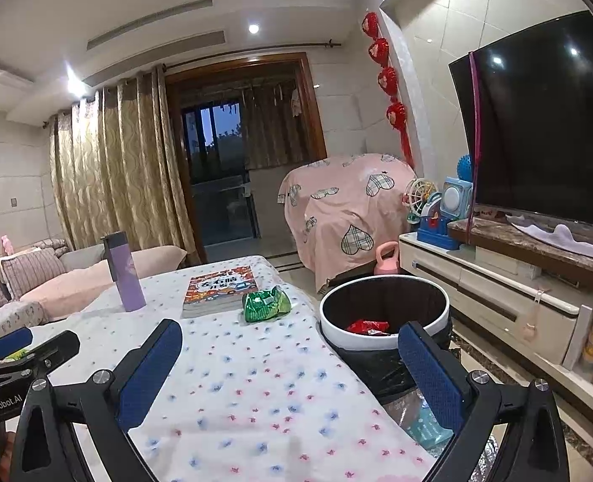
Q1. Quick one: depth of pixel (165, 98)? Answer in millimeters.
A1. 2027 millimeters

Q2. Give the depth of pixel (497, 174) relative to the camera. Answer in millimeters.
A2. 856 millimeters

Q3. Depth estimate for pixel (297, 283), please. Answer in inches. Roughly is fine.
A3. 74 inches

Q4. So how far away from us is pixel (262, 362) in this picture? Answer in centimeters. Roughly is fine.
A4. 32 centimeters

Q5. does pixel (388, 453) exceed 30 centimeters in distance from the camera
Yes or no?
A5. No

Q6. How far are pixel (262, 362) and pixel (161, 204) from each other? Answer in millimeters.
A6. 2306 millimeters

